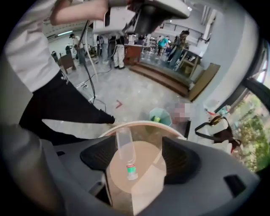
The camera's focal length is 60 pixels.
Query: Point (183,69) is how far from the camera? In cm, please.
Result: 215.0 cm
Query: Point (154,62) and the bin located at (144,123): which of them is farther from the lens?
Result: point (154,62)
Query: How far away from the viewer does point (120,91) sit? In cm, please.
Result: 116.9 cm
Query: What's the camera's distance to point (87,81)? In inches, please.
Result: 51.6 in
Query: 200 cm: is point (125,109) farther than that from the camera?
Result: no
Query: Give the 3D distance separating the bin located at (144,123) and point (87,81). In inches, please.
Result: 68.6 in
